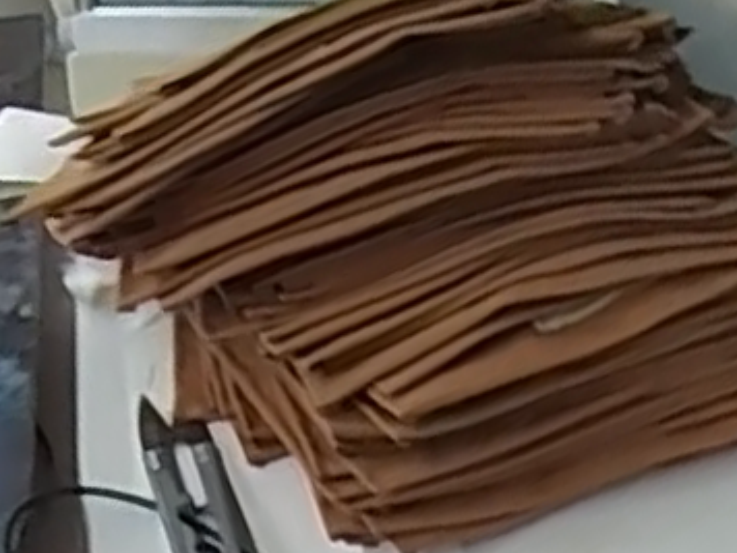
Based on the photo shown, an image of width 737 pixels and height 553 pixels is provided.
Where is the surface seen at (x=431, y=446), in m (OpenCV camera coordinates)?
(0.018, 0.049, 0.390)

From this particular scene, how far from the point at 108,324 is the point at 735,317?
0.771ft

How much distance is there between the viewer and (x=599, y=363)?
1.326 feet

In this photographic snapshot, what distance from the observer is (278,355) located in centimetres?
40.3

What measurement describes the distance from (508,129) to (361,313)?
73mm

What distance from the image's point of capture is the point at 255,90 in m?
0.408

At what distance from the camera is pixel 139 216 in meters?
0.414

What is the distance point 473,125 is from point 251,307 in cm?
8.8

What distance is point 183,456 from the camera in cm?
44.7

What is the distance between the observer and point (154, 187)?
0.411 metres

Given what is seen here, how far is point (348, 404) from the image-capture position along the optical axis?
39.1 centimetres

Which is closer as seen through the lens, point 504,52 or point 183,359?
point 504,52

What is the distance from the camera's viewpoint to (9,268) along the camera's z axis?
1.684ft

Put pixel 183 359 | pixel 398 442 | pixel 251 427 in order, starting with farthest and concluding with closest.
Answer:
pixel 183 359 > pixel 251 427 > pixel 398 442

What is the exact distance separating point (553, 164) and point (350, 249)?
69 millimetres

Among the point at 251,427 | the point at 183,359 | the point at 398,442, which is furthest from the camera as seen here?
the point at 183,359

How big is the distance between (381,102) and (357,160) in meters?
0.019

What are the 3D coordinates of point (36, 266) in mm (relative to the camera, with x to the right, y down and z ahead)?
(-125, -4, 515)

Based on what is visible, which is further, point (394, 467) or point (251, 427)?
point (251, 427)

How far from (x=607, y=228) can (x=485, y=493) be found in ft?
0.298

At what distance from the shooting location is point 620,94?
418 millimetres

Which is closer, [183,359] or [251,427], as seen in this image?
[251,427]

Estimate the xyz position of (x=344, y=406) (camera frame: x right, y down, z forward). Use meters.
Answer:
(-0.007, 0.038, 0.390)
